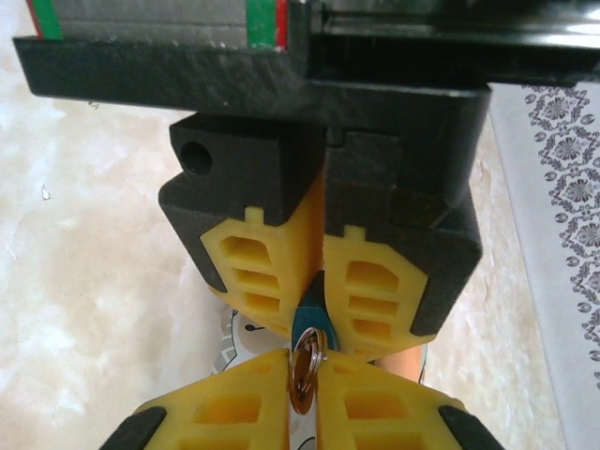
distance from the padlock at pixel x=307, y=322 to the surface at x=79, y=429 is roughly 14.4 centimetres
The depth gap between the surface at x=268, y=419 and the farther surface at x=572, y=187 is 42.7 centimetres.
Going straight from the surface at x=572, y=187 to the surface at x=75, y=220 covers 56.8 centimetres.
